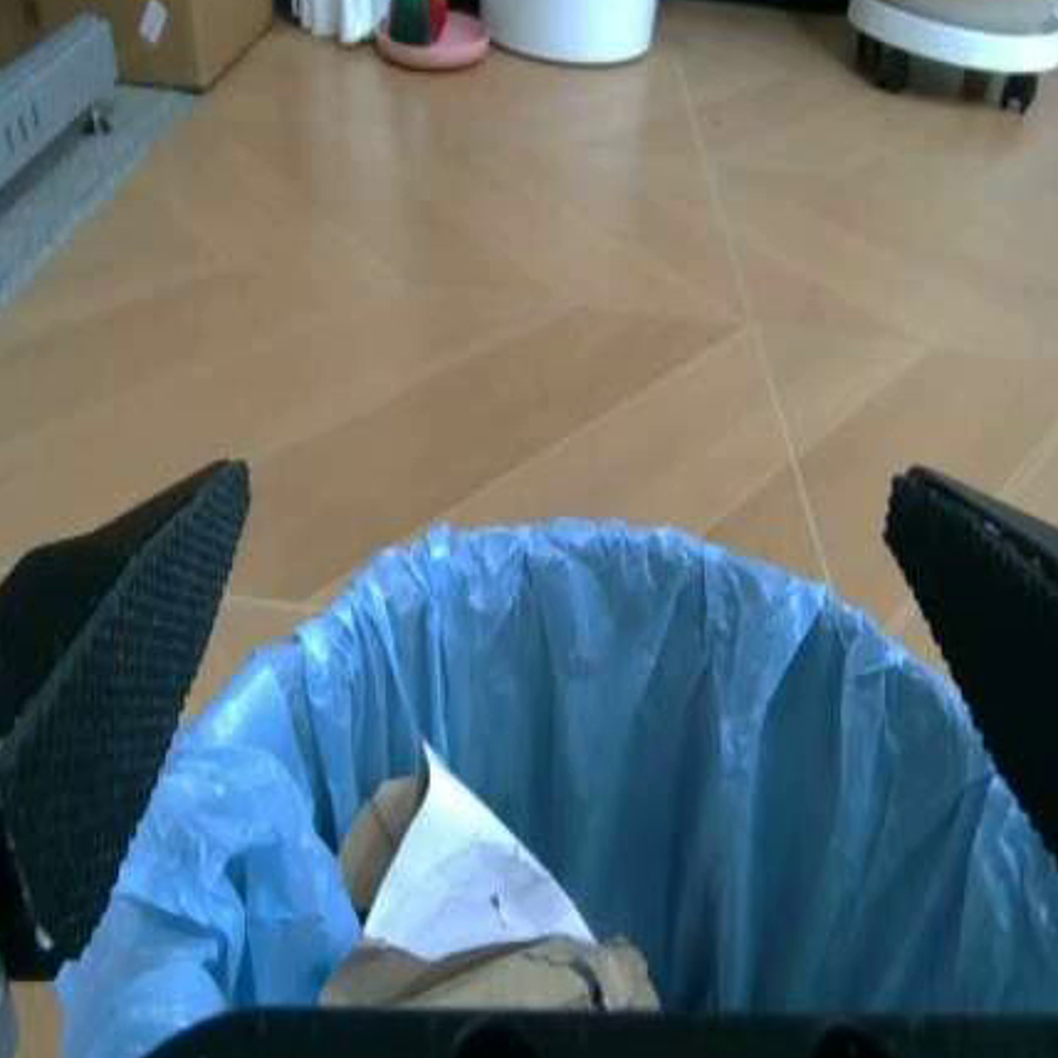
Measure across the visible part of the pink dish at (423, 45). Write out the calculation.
Physical size ≈ 20.6 cm
Endpoints: (378, 54), (485, 34)
Size in pixels = sqrt((485 - 378)^2 + (54 - 34)^2) = 109 px
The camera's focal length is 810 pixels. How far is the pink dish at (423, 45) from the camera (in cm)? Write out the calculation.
Depth = focal length * physical size / size in pixels = 810 * 20.6 / 109 = 153.1 cm
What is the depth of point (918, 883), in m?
0.232
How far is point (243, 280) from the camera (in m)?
0.901
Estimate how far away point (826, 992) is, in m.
0.264
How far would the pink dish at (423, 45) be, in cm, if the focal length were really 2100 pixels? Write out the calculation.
Depth = focal length * physical size / size in pixels = 2100 * 20.6 / 109 = 396.9 cm
